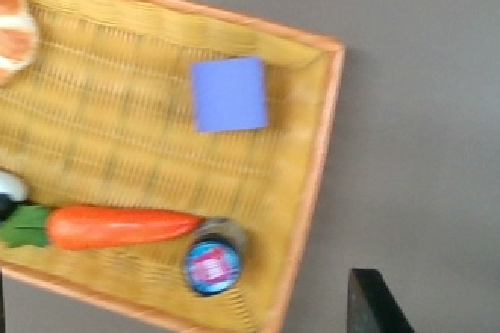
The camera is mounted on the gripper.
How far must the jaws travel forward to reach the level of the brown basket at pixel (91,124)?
Around 41.5 cm to go.

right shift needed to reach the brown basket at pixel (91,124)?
no

